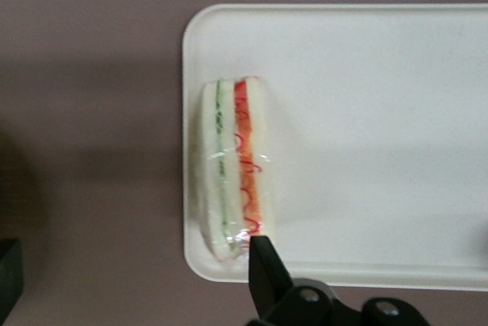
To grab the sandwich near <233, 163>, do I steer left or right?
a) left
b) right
b
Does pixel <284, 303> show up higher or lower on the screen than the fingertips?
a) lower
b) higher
a
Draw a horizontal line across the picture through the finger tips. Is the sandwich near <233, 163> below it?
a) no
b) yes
a
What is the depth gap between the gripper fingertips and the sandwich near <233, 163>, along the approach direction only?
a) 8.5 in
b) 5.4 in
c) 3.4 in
b
